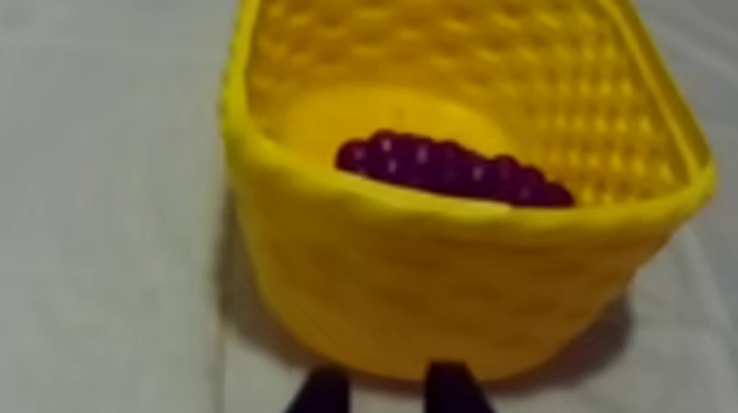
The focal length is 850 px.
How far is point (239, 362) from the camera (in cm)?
30.4
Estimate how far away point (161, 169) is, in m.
0.371
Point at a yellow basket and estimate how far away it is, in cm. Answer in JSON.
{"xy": [433, 29], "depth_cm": 43.1}
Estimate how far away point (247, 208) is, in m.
0.269
